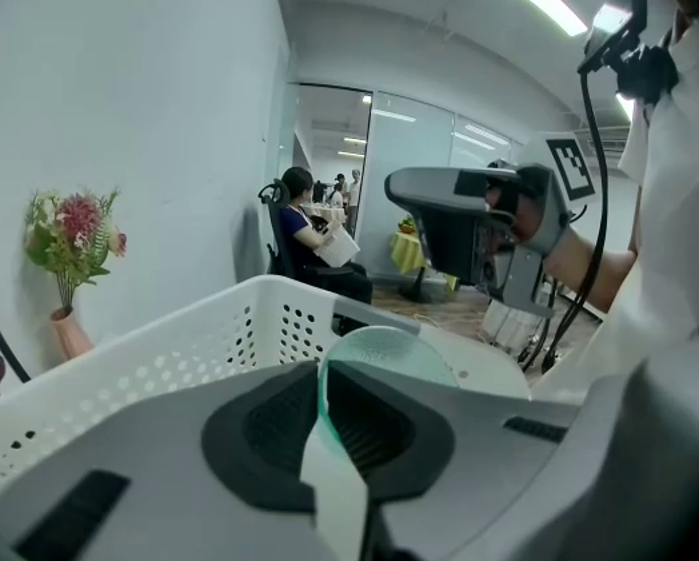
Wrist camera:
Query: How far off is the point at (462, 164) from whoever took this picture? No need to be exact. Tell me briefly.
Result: I'd say 91 in.
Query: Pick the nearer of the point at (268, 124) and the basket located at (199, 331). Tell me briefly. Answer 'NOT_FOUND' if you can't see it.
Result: The basket located at (199, 331) is in front.
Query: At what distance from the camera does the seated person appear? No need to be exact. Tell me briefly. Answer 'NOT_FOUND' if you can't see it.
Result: I'd estimate 46 in.
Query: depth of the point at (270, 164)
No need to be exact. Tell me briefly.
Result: I'd estimate 56 in.
